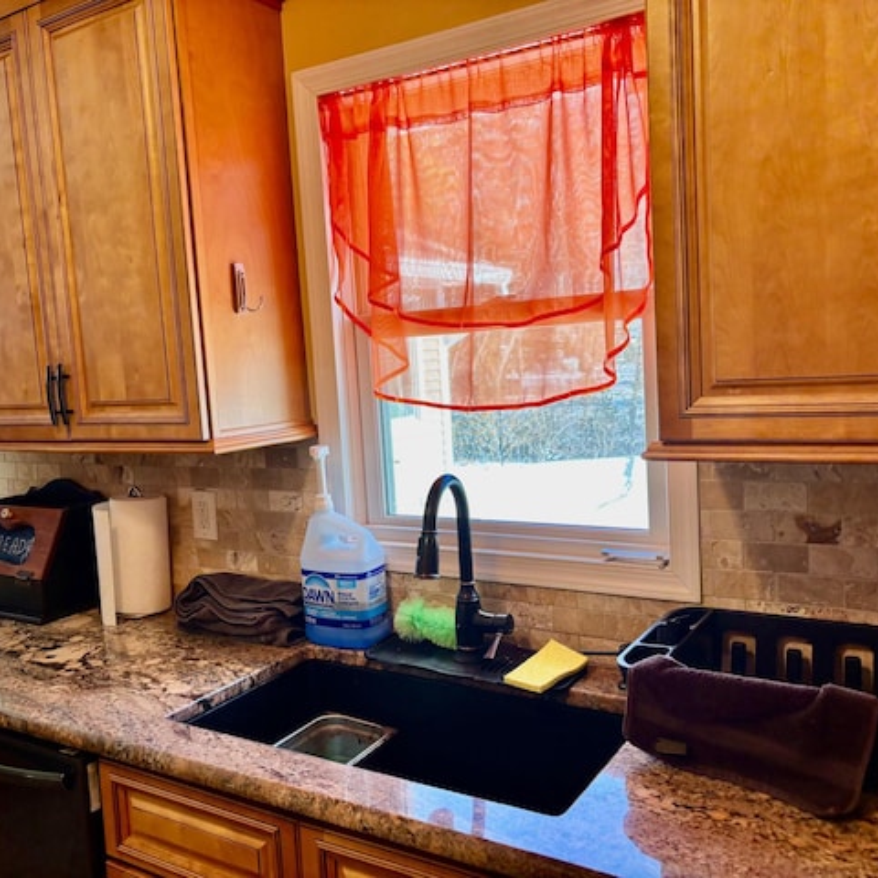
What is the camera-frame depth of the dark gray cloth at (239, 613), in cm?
187.5
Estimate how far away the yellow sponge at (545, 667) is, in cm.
151.2
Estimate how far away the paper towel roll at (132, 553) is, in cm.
205.3
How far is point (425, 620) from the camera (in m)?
1.71
